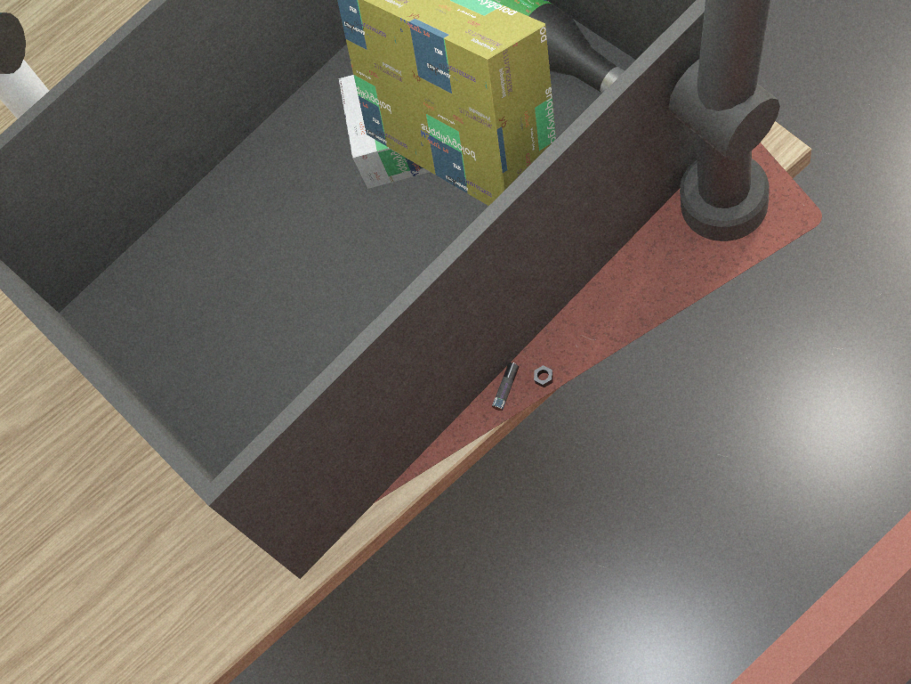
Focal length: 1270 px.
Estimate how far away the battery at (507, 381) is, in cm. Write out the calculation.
Physical size ≈ 4.4 cm
Edge pixels: (497, 408), (514, 363)
Size in the image = √((514 - 497)² + (408 - 363)²) = 48 px
Distance from the camera = focal length · physical size / size in the image = 1270 · 4.4 / 48 = 116.4 cm
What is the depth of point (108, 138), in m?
1.178
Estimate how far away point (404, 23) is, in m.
1.037
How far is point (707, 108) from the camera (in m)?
1.015
